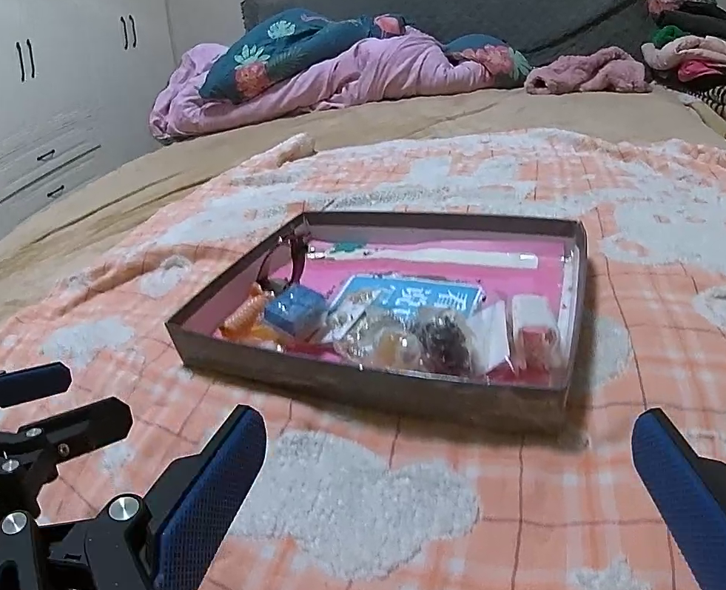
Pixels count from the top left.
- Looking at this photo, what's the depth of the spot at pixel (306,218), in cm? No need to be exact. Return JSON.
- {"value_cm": 51}
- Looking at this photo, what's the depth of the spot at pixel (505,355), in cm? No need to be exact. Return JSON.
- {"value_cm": 27}
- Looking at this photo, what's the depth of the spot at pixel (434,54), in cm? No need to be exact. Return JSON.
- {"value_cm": 145}
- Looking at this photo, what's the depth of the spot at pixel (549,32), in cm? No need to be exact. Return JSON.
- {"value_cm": 165}
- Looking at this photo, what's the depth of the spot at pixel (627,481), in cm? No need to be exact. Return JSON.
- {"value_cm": 19}
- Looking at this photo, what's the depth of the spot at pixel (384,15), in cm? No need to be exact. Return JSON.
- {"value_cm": 187}
